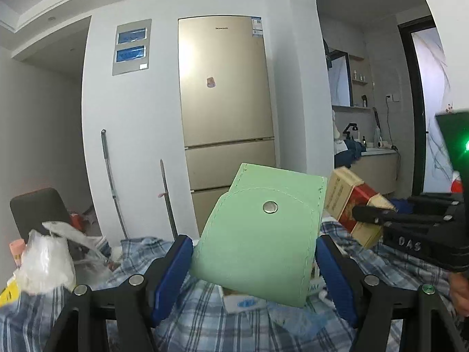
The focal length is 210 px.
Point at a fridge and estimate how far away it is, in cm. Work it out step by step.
Pixel: (224, 85)
Edges: (182, 126), (272, 118)
Size in pixels = sqrt((272 - 182)**2 + (126 - 118)**2) = 90 px
Physical size ~ 51.6 cm
Distance = focal length * physical size / size in pixels = 210 * 51.6 / 90 = 120.4 cm
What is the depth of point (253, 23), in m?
1.05
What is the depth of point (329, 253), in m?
0.10
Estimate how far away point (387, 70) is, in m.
1.69
